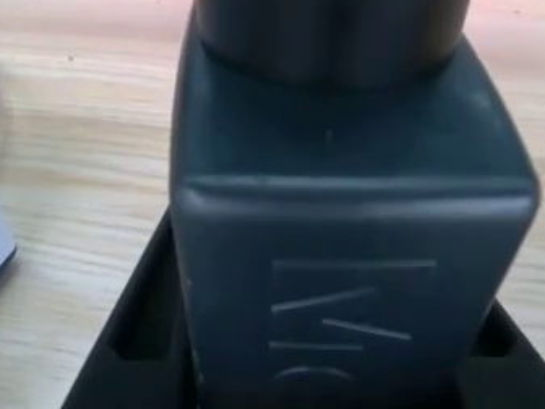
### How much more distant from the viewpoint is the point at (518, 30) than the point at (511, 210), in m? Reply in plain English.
0.272 m farther.

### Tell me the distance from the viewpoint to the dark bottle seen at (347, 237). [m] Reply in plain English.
Roughly 0.055 m from the viewpoint.

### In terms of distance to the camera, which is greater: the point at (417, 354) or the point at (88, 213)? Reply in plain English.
The point at (88, 213) is the more distant one.

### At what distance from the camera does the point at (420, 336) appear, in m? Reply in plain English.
About 0.067 m from the camera.

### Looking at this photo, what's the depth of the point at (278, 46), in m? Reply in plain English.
The camera is 0.058 m from the point at (278, 46).

